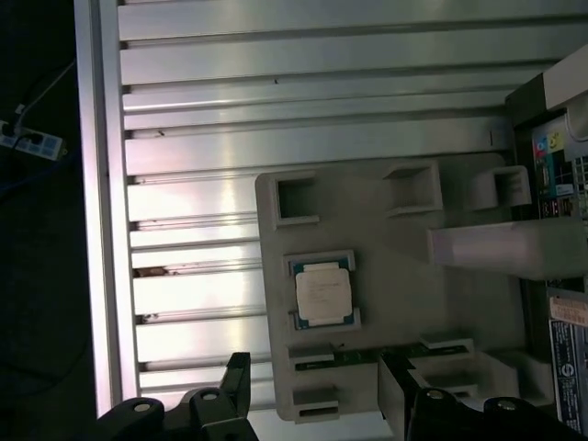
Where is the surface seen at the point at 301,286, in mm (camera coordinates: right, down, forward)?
(7, 48, 289)

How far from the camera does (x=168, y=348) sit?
30.6 centimetres

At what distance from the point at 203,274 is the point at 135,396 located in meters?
0.116

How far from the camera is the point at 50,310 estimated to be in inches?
42.59

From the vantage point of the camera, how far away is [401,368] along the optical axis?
5.23 inches

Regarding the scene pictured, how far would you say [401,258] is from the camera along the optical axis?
0.306 meters

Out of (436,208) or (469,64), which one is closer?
(436,208)

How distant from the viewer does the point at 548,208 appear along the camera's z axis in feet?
0.949

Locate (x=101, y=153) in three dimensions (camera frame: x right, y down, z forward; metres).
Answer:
(-0.164, -0.062, 0.311)

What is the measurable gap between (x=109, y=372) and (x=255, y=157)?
0.218 metres

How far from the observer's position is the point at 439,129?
1.038ft

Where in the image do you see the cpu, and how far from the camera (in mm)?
[322,294], 289 mm

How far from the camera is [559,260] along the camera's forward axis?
0.556ft

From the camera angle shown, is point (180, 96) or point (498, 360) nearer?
point (498, 360)

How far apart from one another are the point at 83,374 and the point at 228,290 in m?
1.041

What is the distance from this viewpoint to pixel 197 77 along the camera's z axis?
0.315 metres

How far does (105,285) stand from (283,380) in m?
0.169

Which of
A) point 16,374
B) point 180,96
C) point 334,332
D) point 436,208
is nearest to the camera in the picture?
point 436,208
